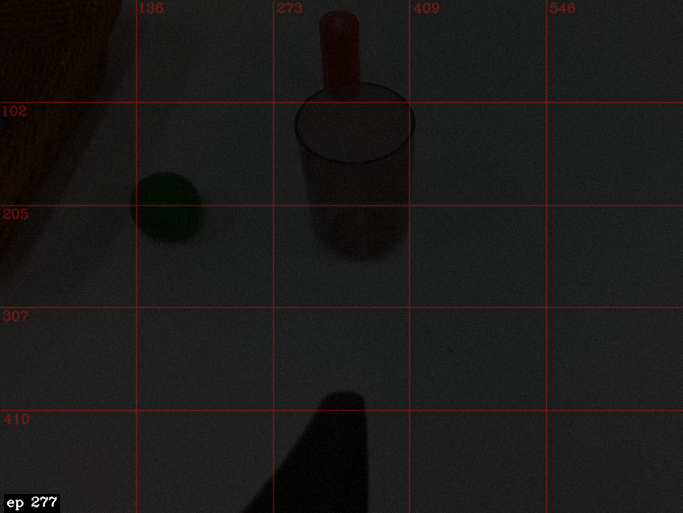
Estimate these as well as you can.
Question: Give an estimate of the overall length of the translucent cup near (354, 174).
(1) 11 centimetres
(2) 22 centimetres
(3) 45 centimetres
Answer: 1

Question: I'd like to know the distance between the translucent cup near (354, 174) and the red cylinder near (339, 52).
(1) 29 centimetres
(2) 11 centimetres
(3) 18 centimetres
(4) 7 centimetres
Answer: 3

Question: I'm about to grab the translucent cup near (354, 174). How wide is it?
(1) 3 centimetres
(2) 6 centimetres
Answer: 2

